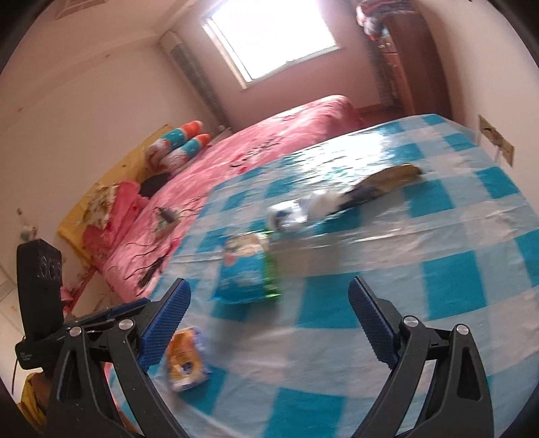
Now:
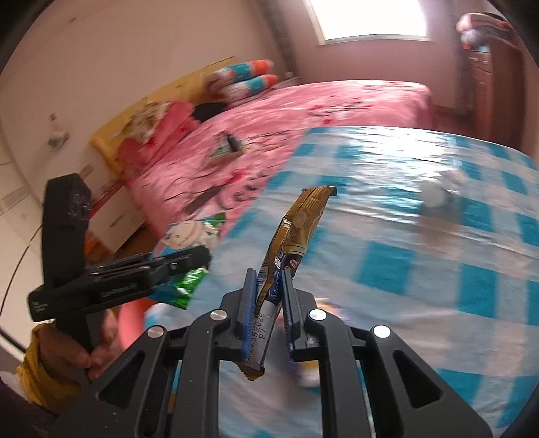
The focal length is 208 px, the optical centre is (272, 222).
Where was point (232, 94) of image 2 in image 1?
[172, 163]
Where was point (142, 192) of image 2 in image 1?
[110, 274]
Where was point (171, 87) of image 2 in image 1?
[117, 168]
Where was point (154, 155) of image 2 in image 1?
[115, 238]
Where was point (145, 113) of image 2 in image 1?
[98, 199]
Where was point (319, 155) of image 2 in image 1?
[211, 213]
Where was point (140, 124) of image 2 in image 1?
[96, 210]
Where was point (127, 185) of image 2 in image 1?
[99, 269]
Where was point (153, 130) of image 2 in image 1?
[108, 214]
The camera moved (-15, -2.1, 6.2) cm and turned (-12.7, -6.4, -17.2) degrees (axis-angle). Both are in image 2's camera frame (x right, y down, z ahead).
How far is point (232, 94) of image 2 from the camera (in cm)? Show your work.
In image 1: (172, 163)
Lens distortion: too large to triangulate
Estimated depth ≈ 172.5 cm
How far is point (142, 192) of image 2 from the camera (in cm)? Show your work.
In image 1: (110, 274)
Lens distortion: too large to triangulate
Estimated depth ≈ 99.0 cm
